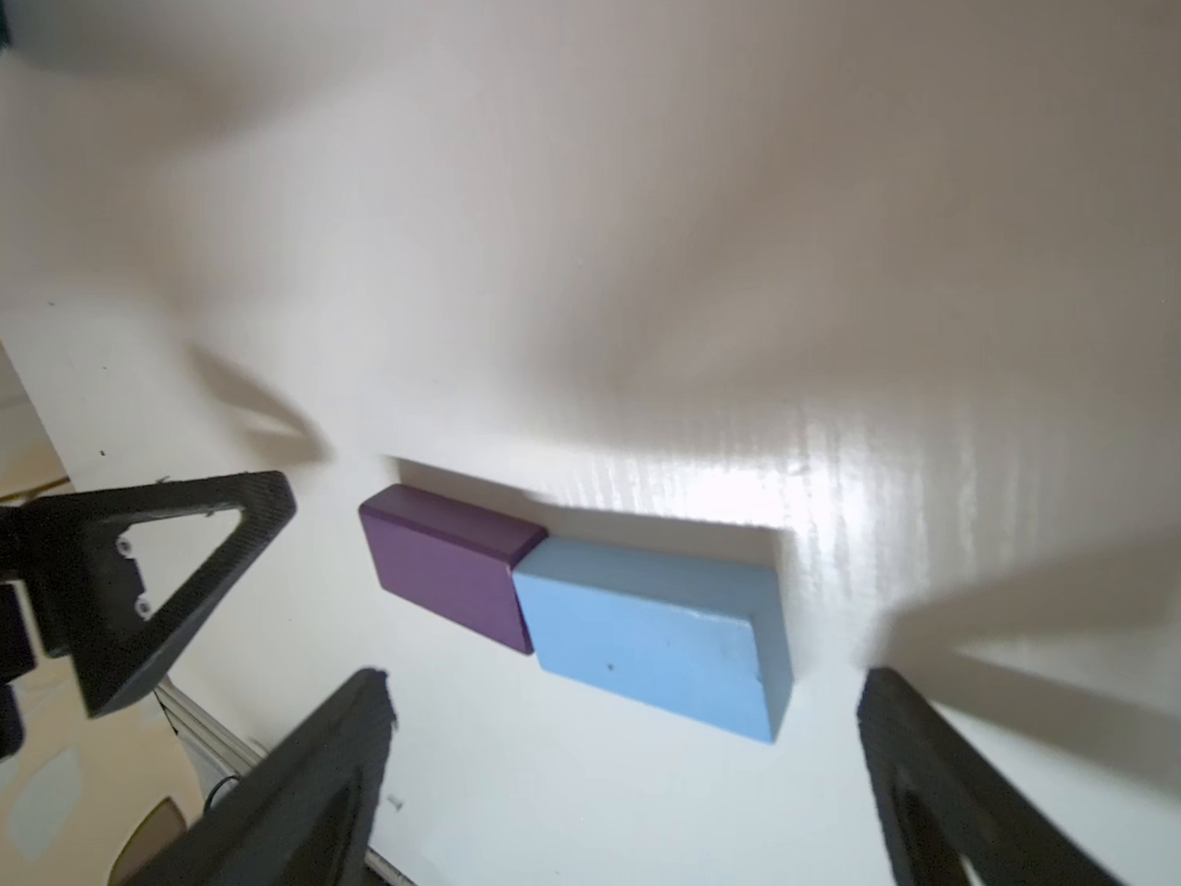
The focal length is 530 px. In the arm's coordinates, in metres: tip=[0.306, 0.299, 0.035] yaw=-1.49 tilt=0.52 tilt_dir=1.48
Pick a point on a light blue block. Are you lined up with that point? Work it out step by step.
Light blue block: pixel (655, 637)
Spot straight below the gripper: (656, 648)
Gap right in the image ≈ 0.000 m
Gap up in the image ≈ 0.002 m
Image right, in the arm's axes = (cos(yaw), sin(yaw)) = (cos(-1.49), sin(-1.49)) = (0.081, -0.997)
Image up, in the arm's axes = (-sin(yaw), cos(yaw)) = (0.997, 0.081)
Move = gap right × image right + gap up × image up = 0.000 × (0.081, -0.997) + 0.002 × (0.997, 0.081) = (0.002, 0.000) m
Goal = tip + move = (0.306, 0.299) + (0.002, 0.000) = (0.308, 0.299) m
Distance to move = √(0.002² + 0.000²) = 0.002 m
Lined up (within 0.02 m)? 0.002 < 0.02, so yes
